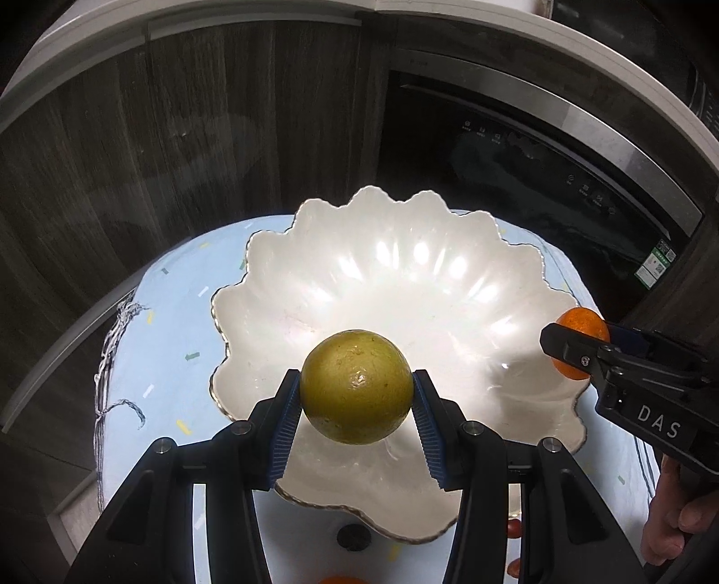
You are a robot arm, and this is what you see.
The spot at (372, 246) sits 26.2 centimetres from the camera.
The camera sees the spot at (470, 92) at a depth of 31.3 centimetres.
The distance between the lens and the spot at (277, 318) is 21.1 centimetres.
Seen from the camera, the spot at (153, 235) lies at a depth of 31.1 centimetres.
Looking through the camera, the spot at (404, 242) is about 26.6 centimetres away.
